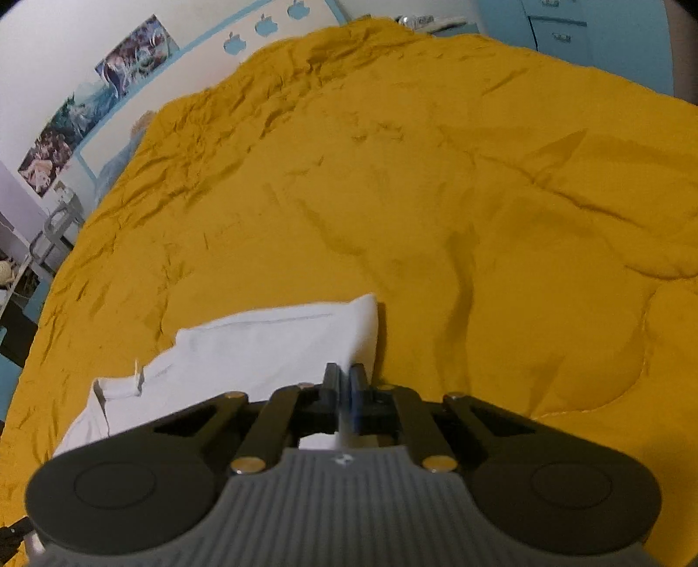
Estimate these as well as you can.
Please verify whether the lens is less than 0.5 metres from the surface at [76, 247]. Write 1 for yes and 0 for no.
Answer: 0
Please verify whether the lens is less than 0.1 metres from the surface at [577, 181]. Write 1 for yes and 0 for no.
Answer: 0
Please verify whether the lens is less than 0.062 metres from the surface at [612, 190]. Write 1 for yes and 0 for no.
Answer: 0
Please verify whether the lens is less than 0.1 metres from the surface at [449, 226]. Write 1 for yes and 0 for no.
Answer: 0
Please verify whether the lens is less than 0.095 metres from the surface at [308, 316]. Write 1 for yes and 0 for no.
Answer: 0
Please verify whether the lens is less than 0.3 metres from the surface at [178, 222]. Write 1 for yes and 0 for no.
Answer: 0
